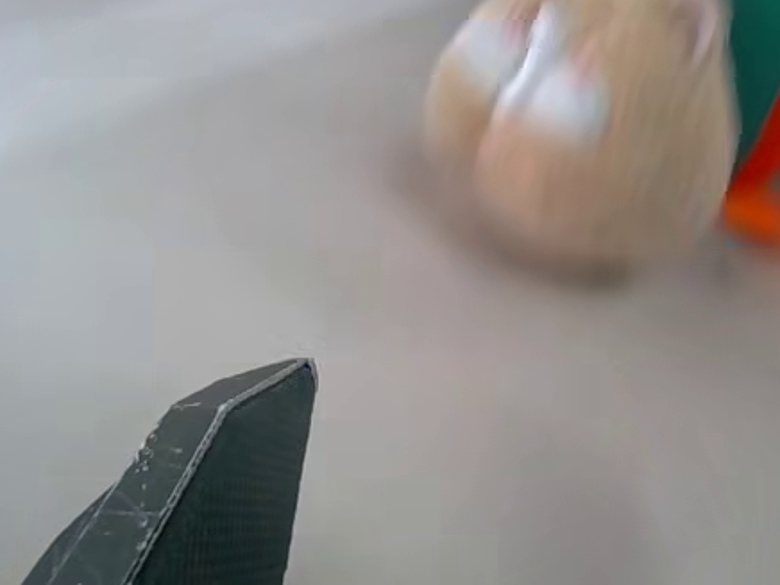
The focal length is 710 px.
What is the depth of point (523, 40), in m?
0.176
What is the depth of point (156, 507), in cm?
6.3
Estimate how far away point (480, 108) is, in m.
0.182
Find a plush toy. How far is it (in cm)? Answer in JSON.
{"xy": [582, 101], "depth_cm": 16.8}
